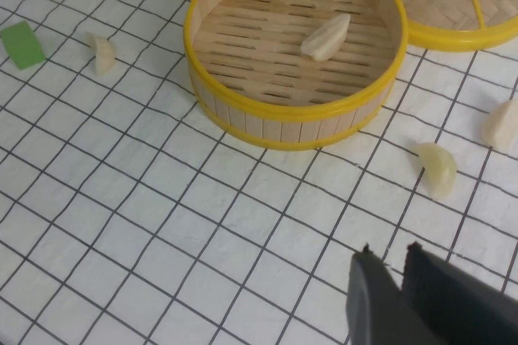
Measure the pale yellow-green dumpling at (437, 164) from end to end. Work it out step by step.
Physical size ≈ 5.2 cm
Opposite edges: (430, 143), (448, 195)
Size in pixels = √((448 - 430)² + (195 - 143)²) = 55 px
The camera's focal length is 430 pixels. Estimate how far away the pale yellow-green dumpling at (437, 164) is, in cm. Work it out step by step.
Depth = focal length × physical size / size in pixels = 430 × 5.2 / 55 = 40.7 cm
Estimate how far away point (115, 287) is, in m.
0.401
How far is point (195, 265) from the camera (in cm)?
40.4
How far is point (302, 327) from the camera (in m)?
0.373
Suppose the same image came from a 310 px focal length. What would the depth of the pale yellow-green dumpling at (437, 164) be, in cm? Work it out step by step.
Depth = focal length × physical size / size in pixels = 310 × 5.2 / 55 = 29.3 cm
